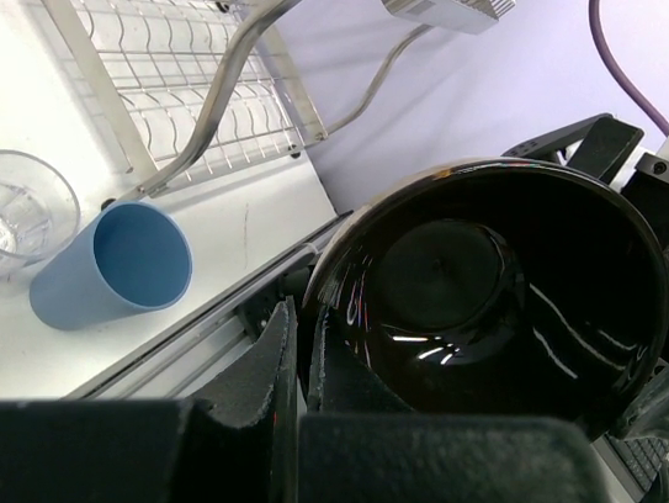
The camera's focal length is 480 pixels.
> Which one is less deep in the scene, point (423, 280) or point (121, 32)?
point (423, 280)
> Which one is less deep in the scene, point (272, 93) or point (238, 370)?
point (238, 370)
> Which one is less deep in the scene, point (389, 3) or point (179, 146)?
point (389, 3)
